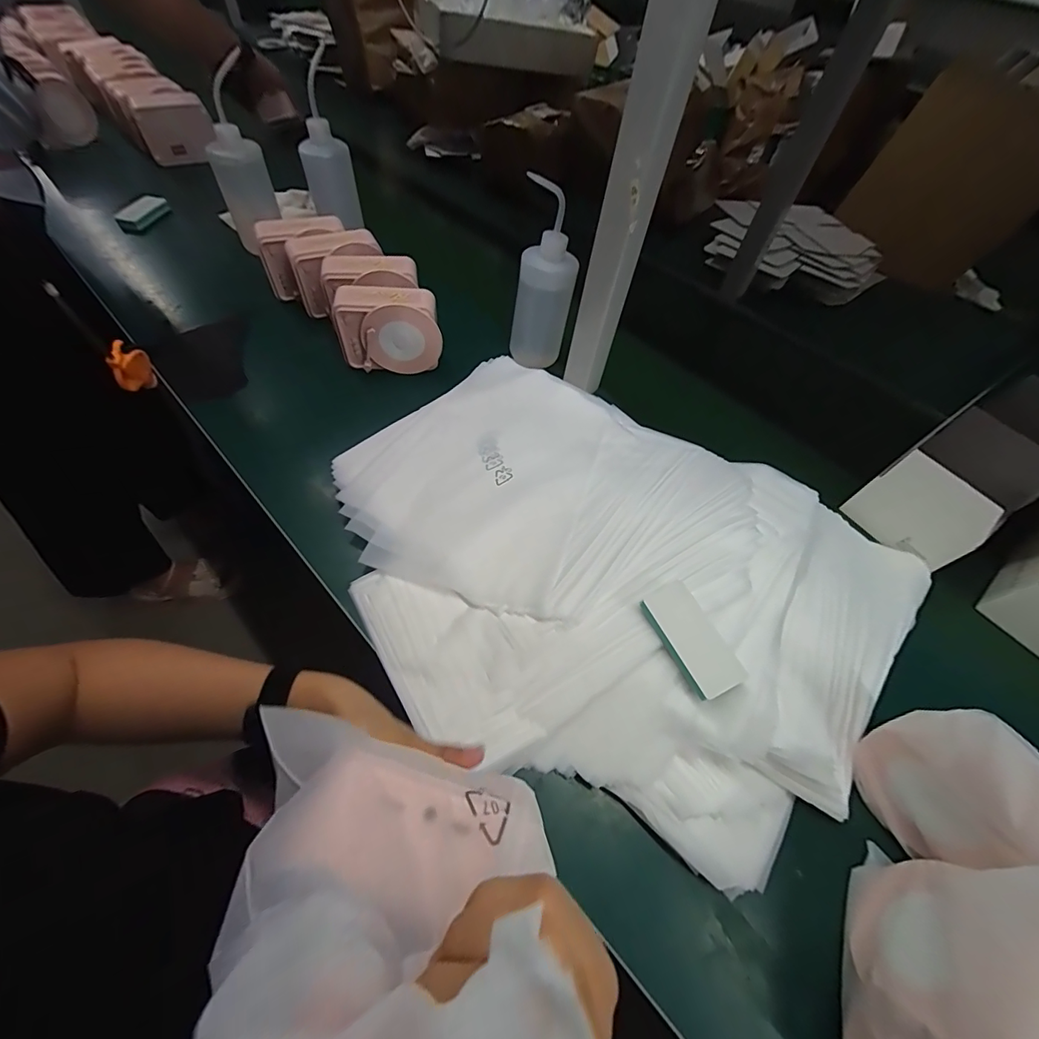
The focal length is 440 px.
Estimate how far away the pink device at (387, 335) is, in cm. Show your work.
Edges: (335, 330), (440, 330)
Actual size ≈ 14.2 cm
Size in pixels = 440 − 335 = 105 px
Distance from the camera = focal length × actual size / size in pixels = 440 × 14.2 / 105 = 59.5 cm
